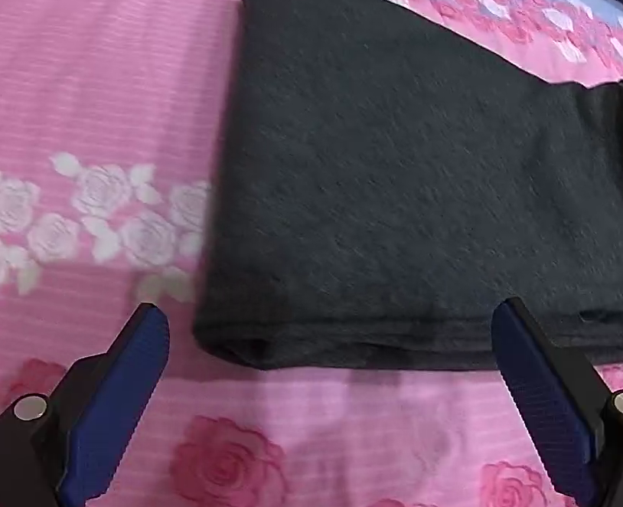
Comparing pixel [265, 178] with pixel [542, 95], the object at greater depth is pixel [542, 95].
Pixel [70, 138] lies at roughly 7.0 inches from the camera.
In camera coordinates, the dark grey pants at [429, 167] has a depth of 7.6 inches.
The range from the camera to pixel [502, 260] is 7.2 inches.
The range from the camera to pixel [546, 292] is 7.2 inches.
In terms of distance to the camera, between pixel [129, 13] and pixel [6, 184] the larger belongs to pixel [129, 13].
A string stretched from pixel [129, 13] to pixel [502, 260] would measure 9.0 inches.
